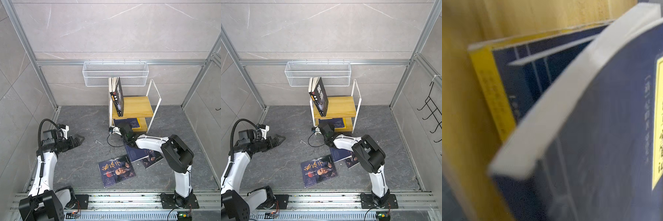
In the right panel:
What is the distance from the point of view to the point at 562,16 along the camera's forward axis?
0.14 meters

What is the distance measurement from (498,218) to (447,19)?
0.279ft

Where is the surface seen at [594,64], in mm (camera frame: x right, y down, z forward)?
(14, -14, 72)

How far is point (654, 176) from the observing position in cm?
13.7

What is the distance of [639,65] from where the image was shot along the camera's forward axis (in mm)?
90

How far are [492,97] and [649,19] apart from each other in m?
0.08

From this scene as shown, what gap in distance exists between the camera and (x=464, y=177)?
0.352 ft

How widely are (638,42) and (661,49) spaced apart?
0.080ft

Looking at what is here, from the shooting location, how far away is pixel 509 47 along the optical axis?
0.09 meters

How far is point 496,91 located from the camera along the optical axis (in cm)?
10.2

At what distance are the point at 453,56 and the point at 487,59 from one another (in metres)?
0.01

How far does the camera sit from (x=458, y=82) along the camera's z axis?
0.10 meters

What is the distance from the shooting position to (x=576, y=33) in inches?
4.45

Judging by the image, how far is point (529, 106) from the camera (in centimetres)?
9.1

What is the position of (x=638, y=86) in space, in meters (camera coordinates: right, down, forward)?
(0.038, -0.010, 0.093)

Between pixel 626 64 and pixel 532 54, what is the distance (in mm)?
37

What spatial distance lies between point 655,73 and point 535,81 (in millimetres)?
58

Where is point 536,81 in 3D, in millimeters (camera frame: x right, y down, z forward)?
(-5, -10, 88)
